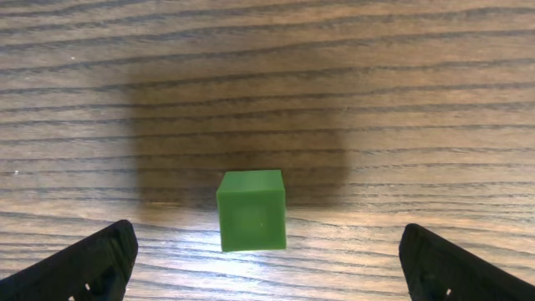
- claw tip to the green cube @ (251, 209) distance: 12 mm
